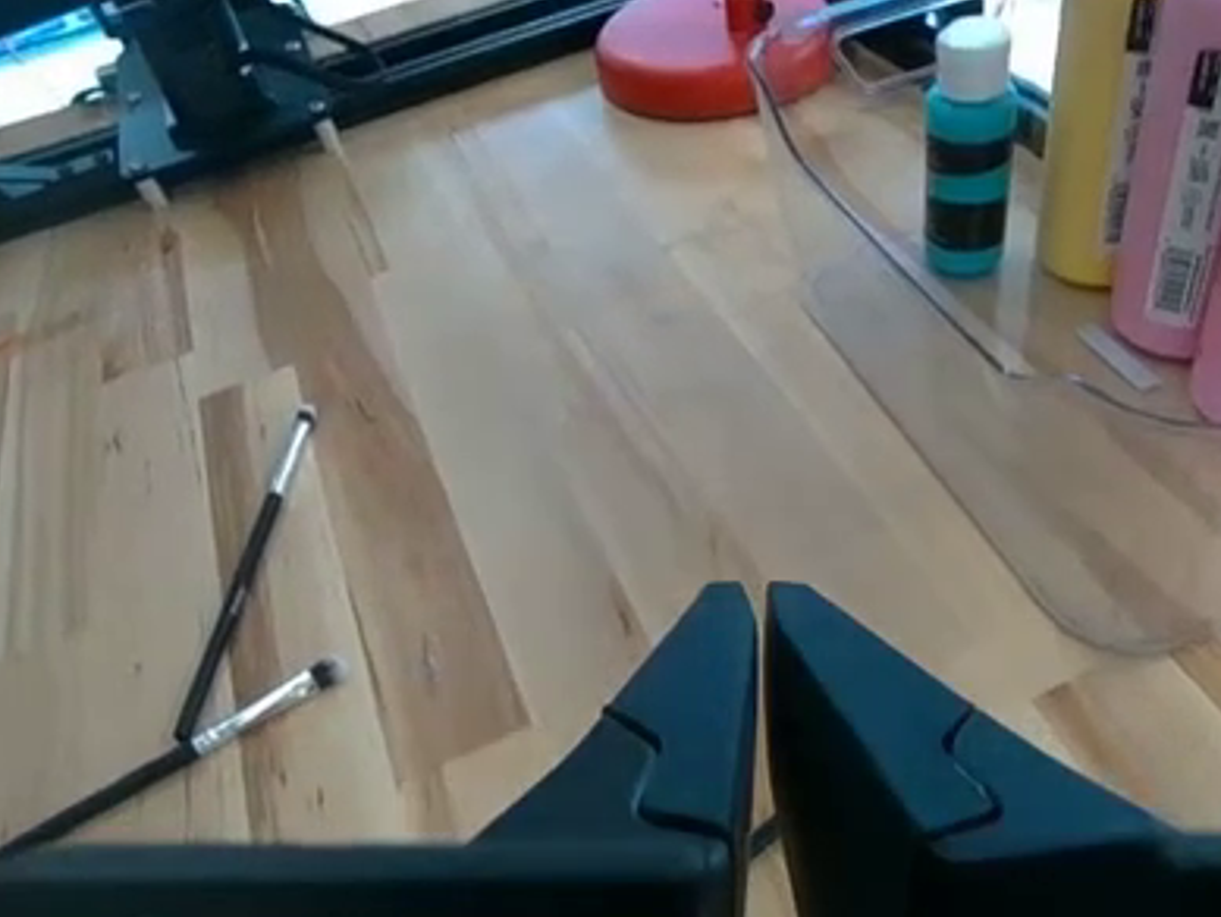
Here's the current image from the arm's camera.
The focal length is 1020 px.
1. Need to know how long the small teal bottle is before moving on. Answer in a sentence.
The physical length of the small teal bottle comes to roughly 4.1 in.
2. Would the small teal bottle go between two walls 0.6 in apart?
no
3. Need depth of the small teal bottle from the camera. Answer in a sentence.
From the viewpoint of this photo, the small teal bottle is 14.9 in away.
